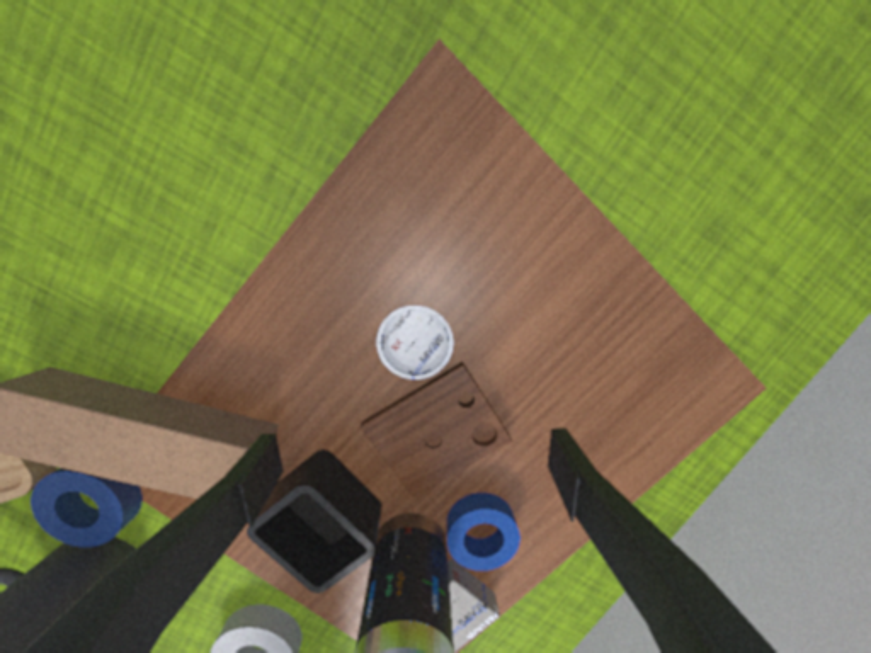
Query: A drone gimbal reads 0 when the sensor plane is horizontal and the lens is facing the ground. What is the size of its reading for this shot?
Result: 13 deg
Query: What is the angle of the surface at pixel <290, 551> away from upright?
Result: 1 deg
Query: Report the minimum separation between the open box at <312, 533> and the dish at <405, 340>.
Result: 85 mm
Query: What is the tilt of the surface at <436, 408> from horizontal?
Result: 0 deg
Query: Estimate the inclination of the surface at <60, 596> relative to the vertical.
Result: 1 deg
